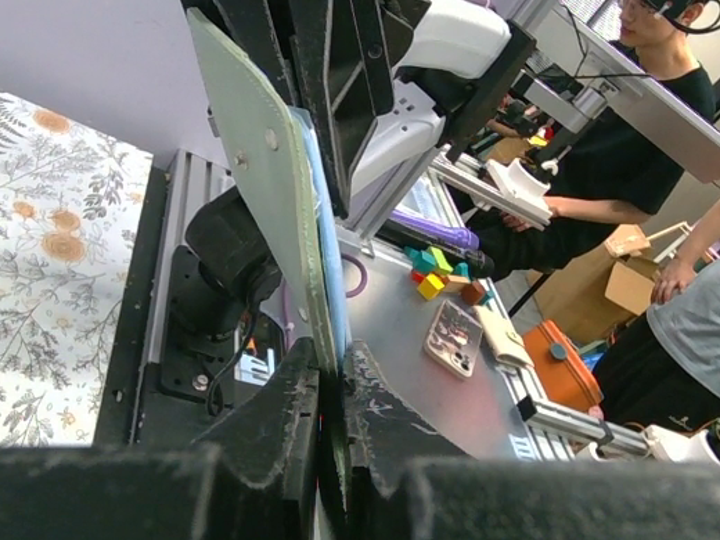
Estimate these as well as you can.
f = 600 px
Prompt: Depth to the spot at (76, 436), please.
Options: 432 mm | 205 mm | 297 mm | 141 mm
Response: 432 mm

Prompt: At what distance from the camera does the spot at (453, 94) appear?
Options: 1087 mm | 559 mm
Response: 559 mm

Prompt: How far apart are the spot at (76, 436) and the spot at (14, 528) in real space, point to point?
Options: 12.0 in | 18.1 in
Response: 18.1 in

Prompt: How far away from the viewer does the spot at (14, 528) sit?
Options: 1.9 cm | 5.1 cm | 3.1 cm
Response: 3.1 cm

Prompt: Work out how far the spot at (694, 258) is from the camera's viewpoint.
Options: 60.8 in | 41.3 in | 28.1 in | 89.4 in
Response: 60.8 in

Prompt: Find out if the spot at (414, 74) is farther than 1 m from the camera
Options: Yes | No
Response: No

